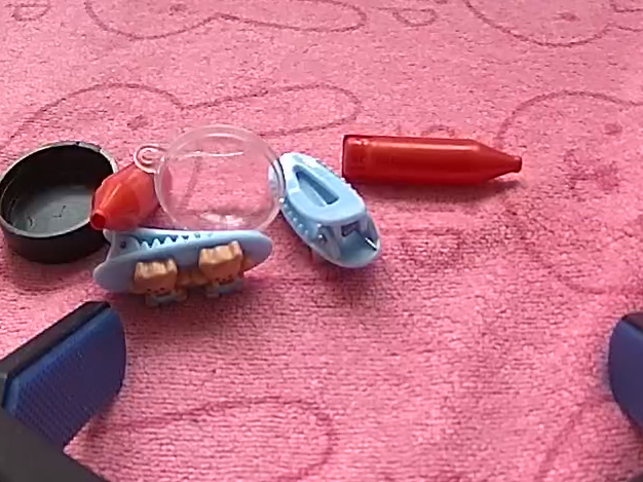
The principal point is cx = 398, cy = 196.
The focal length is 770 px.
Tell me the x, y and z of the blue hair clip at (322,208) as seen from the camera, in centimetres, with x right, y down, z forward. -1.2, 1.6, 17.2
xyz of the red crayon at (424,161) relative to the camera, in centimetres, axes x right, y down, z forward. 1.3, 0.6, 19.3
